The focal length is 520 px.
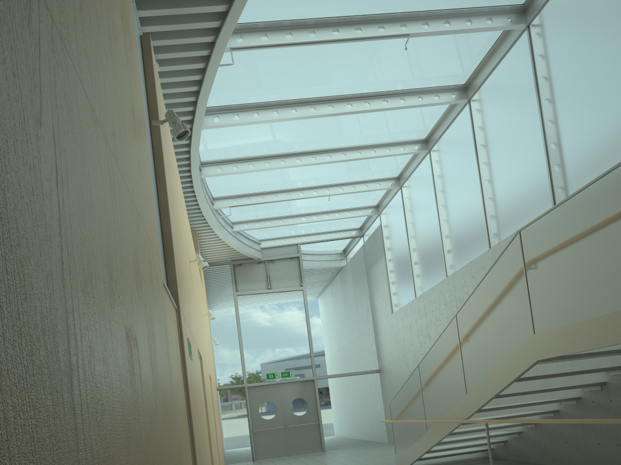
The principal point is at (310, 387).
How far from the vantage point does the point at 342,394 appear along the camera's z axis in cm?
1484

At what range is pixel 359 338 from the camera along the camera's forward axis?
15.0 m

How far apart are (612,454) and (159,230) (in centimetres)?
565

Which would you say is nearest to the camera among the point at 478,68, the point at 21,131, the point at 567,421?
the point at 21,131

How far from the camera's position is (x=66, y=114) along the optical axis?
108cm

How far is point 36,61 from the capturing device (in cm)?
91

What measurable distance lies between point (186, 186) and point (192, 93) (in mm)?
2830

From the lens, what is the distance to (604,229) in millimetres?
3828

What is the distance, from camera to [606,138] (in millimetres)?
5753

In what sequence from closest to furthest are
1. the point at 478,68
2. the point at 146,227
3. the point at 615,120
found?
the point at 146,227
the point at 615,120
the point at 478,68

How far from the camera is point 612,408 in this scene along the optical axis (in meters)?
6.06

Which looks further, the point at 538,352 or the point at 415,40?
the point at 415,40

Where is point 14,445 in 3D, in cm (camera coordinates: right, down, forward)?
(-37, 7, 64)

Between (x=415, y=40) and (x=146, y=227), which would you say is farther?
(x=415, y=40)

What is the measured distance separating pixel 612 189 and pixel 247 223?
34.1 feet

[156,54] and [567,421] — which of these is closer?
[567,421]

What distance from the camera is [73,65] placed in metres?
1.20

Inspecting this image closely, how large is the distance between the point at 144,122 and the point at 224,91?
5.57 meters

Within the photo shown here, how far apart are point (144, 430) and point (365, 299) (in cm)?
1397

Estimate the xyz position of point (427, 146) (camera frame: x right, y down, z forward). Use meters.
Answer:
(2.31, -4.75, 10.20)

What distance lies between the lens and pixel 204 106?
6747 mm

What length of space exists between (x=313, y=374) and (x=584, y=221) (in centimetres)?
1093

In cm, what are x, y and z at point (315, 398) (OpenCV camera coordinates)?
(15, 33, 1476)
